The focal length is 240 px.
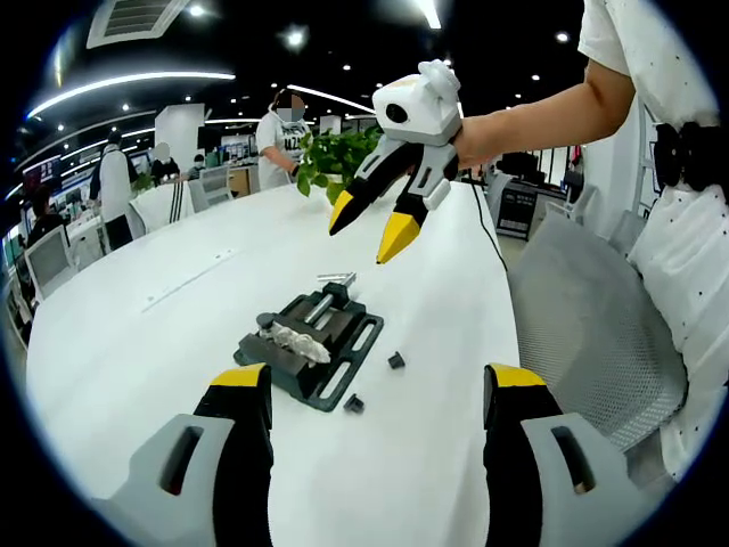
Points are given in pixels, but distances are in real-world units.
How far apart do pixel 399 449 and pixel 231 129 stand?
21.599ft

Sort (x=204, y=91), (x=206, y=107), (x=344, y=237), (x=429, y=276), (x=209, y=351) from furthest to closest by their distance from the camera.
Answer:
(x=206, y=107)
(x=204, y=91)
(x=344, y=237)
(x=429, y=276)
(x=209, y=351)

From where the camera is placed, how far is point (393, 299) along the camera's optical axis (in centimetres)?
37.1

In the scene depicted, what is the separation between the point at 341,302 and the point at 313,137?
0.672 meters

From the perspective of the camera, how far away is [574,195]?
2.100 meters

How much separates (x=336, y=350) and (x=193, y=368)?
0.614ft

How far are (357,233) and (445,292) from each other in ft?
1.052

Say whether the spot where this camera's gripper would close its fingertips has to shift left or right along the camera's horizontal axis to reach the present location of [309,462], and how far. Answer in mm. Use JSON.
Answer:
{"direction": "left", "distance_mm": 58}

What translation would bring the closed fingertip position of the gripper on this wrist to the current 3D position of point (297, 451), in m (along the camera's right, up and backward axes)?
(-0.070, -0.103, -0.039)

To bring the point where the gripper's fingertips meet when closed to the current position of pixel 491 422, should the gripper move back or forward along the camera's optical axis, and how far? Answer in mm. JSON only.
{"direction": "back", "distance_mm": 41}

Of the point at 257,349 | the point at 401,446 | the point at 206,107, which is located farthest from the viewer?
the point at 206,107

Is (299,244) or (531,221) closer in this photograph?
(299,244)

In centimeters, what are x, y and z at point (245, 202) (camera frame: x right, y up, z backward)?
(-61.4, 29.9, -100.8)

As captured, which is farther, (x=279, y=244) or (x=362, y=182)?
(x=279, y=244)

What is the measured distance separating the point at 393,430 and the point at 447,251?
1.413 ft

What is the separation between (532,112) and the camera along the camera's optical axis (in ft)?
0.621

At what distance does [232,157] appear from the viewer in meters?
4.639

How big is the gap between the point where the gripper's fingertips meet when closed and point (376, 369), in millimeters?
144

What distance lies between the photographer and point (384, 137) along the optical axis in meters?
0.256

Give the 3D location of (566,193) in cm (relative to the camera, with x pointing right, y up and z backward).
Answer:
(237.2, 88.4, -217.7)

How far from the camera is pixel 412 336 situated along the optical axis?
0.297 m

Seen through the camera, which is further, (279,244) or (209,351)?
(279,244)

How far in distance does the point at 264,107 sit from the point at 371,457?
21.422 ft

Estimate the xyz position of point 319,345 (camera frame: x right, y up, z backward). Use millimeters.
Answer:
(-52, -78, -218)

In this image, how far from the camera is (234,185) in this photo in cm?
379.3

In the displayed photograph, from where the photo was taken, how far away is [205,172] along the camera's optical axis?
2323mm

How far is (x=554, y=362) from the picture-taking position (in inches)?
8.49
